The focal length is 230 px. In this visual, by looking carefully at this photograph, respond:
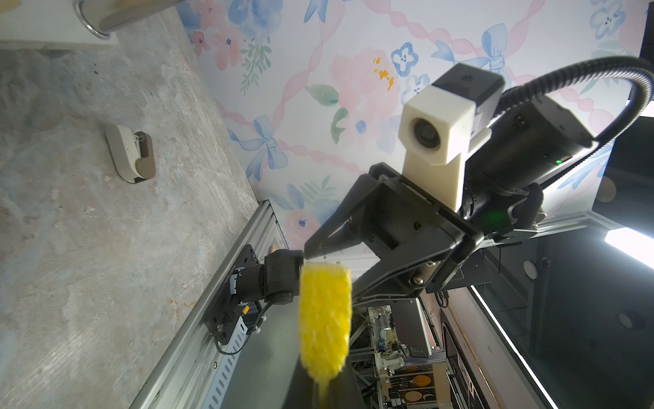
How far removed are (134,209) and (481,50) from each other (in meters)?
0.73

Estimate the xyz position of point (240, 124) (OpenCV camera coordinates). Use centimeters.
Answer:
(-22.6, -21.9, 63.5)

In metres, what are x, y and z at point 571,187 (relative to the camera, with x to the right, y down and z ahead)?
(0.701, -0.056, 0.641)

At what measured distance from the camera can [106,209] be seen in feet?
0.86

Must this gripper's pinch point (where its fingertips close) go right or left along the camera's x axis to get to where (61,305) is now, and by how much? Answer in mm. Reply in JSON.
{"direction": "left", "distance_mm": 240}

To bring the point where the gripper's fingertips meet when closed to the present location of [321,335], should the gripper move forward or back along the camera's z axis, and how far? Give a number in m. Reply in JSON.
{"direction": "back", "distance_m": 0.028}

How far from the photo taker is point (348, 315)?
0.07m

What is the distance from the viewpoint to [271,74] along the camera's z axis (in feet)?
1.90

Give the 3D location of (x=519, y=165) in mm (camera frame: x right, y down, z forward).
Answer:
(151, -31, 175)

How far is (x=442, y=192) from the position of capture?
0.17 meters

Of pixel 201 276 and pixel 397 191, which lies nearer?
pixel 397 191

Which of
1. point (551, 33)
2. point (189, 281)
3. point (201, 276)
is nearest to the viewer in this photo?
point (189, 281)

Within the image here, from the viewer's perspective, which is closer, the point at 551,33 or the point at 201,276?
the point at 201,276

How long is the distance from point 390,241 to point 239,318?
1.252 feet

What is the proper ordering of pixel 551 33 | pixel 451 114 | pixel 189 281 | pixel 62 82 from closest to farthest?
1. pixel 451 114
2. pixel 62 82
3. pixel 189 281
4. pixel 551 33

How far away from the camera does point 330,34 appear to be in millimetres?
533

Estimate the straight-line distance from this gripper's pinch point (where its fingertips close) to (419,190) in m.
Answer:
0.14

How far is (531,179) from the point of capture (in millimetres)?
176

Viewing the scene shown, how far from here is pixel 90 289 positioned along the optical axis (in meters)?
0.23

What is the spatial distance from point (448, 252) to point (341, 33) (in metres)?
0.56

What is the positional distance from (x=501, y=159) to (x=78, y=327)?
0.41m

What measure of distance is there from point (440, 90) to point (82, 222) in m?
0.34

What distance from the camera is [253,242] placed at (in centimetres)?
56.8

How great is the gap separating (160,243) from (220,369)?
8.59 inches

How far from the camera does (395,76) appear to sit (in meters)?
0.56

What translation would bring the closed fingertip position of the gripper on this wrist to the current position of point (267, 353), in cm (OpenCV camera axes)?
(-12.6, 26.1, 42.9)

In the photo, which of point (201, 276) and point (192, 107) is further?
point (192, 107)
